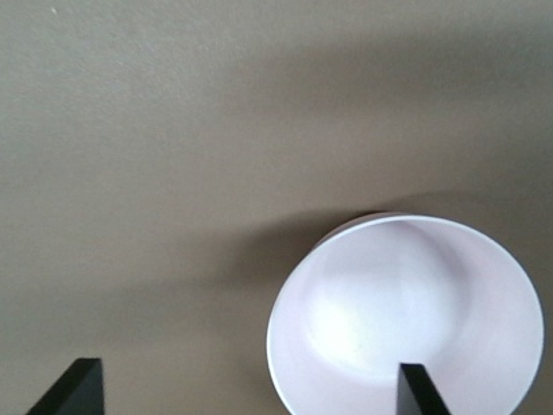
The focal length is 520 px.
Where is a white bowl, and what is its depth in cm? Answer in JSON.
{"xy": [394, 289], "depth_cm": 26.2}
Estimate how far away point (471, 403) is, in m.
0.24
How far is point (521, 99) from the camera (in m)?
0.24
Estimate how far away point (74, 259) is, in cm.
26.4
